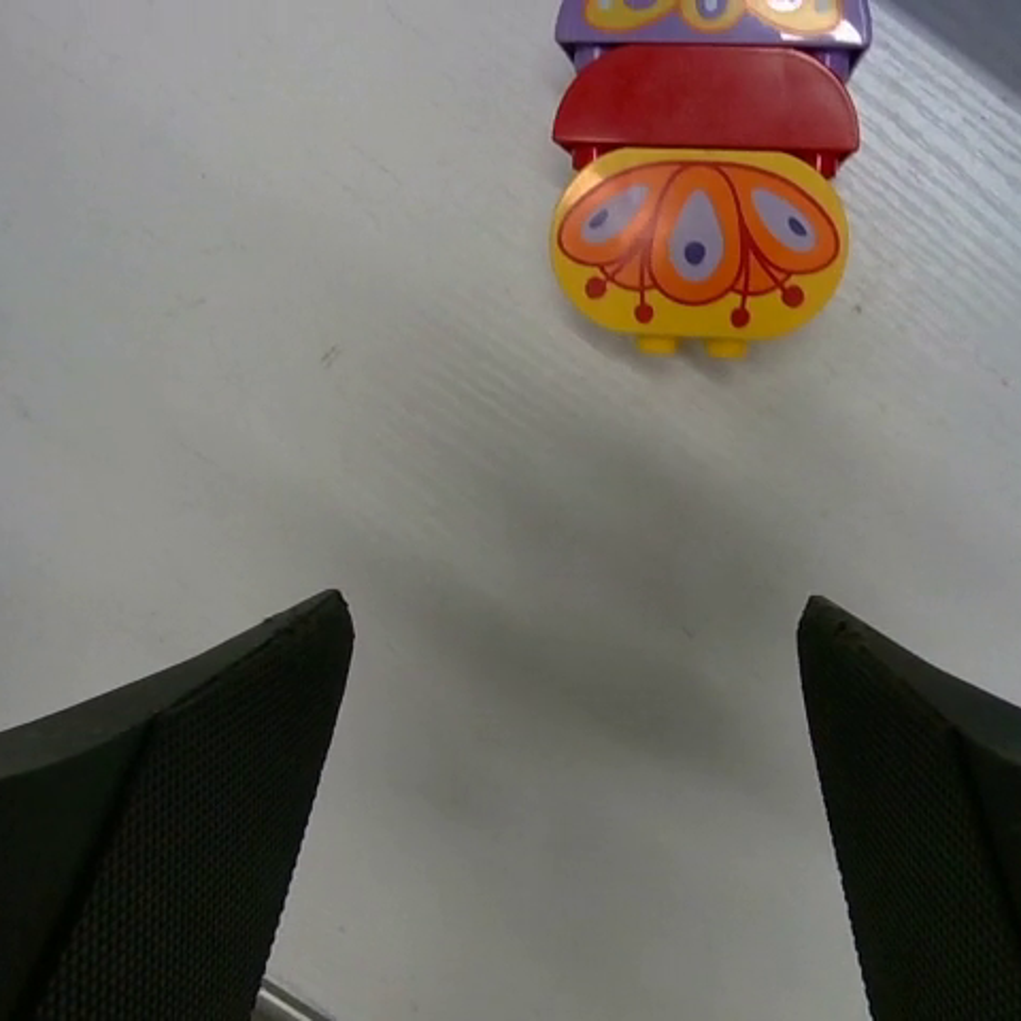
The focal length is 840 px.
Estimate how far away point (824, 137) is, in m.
0.167
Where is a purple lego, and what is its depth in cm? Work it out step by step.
Pixel: (590, 37)
Opposite edges: (558, 40), (868, 40)
Size in pixels = 868 − 558 = 310 px
Actual size ≈ 6.2 cm
Distance = focal length × actual size ÷ size in pixels = 840 × 6.2 ÷ 310 = 16.8 cm
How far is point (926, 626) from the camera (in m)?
0.225
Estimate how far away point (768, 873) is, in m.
0.253
